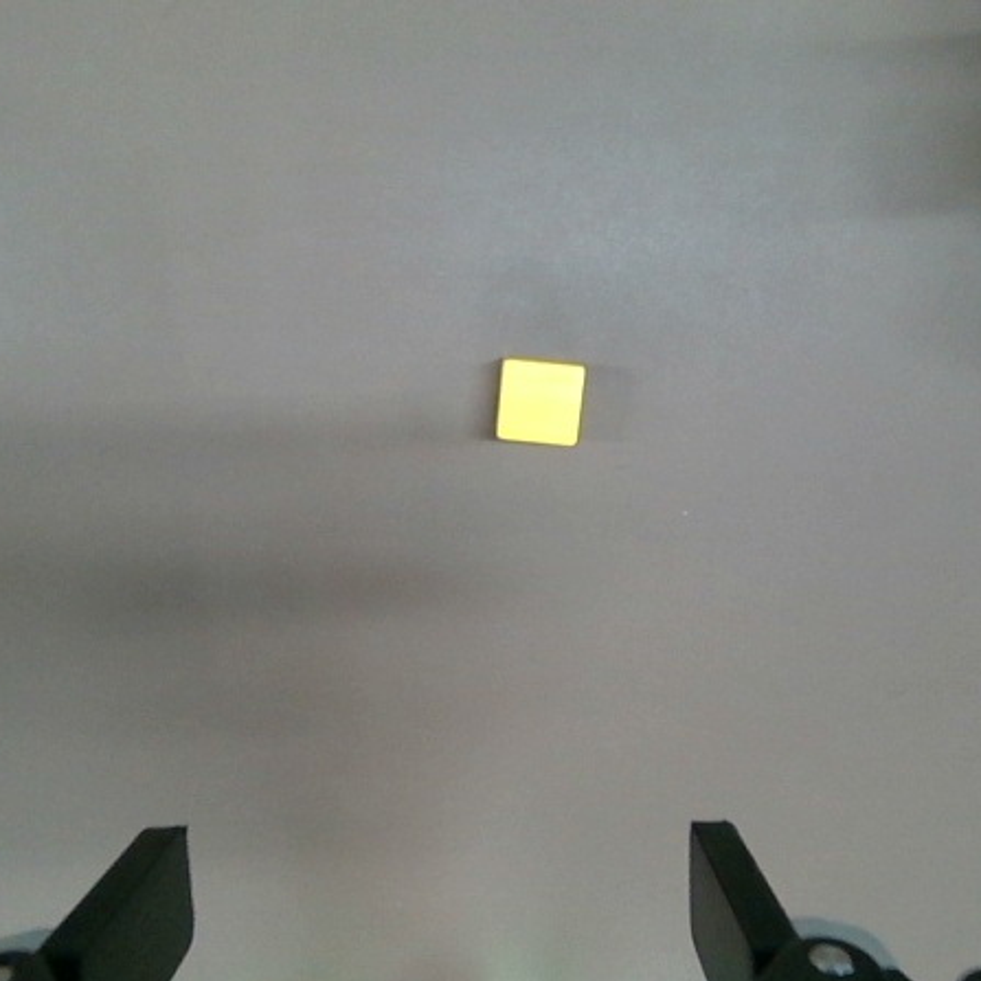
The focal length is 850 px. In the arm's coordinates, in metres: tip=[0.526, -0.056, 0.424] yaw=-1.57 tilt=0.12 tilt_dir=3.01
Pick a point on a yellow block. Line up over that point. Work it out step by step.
Yellow block: pixel (543, 393)
Spot straight below the gripper: (484, 471)
Error right in the image ≈ 0.038 m
Error up in the image ≈ 0.055 m
Image right, in the arm's axes = (cos(yaw), sin(yaw)) = (cos(-1.57), sin(-1.57)) = (0.001, -1.000)
Image up, in the arm's axes = (-sin(yaw), cos(yaw)) = (1.000, 0.001)
Move = error right × image right + error up × image up = 0.038 × (0.001, -1.000) + 0.055 × (1.000, 0.001) = (0.055, -0.038) m
Target = tip + move = (0.526, -0.056) + (0.055, -0.038) = (0.581, -0.094) m
Distance to move = √(0.055² + (-0.038)²) = 0.067 m
Lined up already (within 0.02 m)? 0.067 ≥ 0.02, so no
